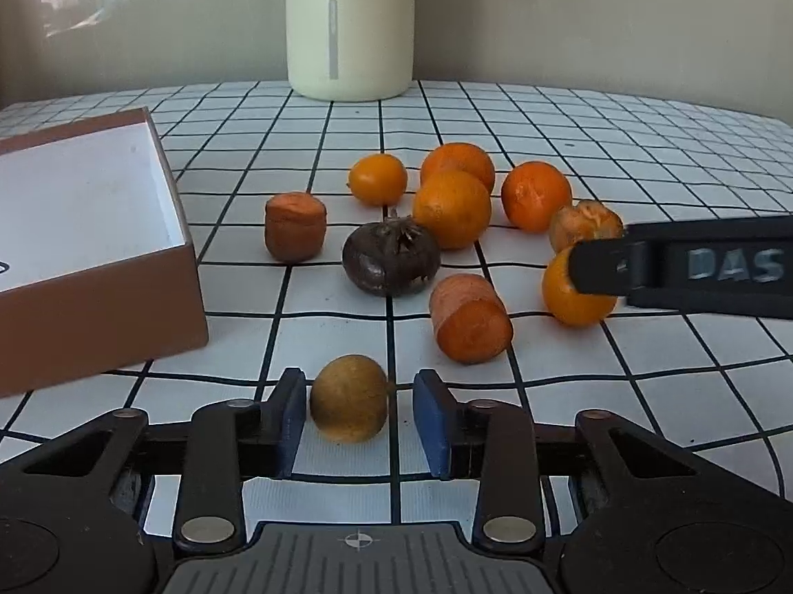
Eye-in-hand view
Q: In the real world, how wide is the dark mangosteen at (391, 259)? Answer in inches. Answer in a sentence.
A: To grasp the dark mangosteen at (391, 259), the gripper must open about 1.7 inches.
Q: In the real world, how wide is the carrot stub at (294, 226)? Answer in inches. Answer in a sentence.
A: To grasp the carrot stub at (294, 226), the gripper must open about 1.2 inches.
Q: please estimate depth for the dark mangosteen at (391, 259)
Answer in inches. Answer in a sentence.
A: The distance from the camera to the dark mangosteen at (391, 259) comes out to 8.4 inches.
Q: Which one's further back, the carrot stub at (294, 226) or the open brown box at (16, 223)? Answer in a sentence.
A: Depth comparison of the carrot stub at (294, 226) and the open brown box at (16, 223): the farther is the open brown box.
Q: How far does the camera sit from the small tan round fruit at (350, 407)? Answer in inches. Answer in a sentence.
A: The small tan round fruit at (350, 407) sits 5.8 inches from the camera.
